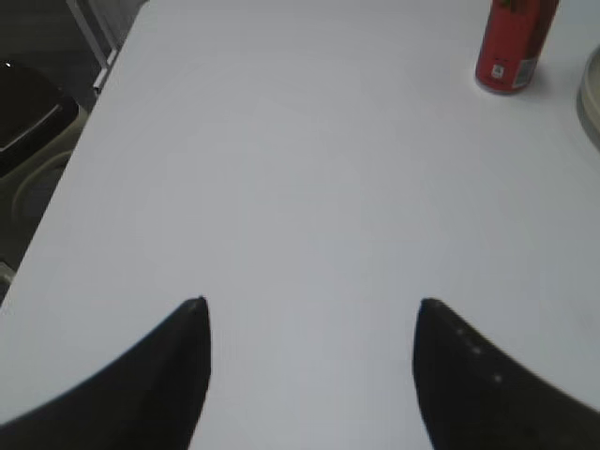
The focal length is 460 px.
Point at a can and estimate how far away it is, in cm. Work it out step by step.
Position in the image: (515, 45)
Endpoints: (484, 36), (541, 50)
Span in pixels = √((541 − 484)² + (50 − 36)²) = 59 px
True span ≈ 5.2 cm
Depth = focal length × true span ÷ span in pixels = 460 × 5.2 ÷ 59 = 40.5 cm
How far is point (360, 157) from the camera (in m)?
0.43
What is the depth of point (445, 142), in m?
0.43
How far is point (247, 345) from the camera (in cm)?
33.6
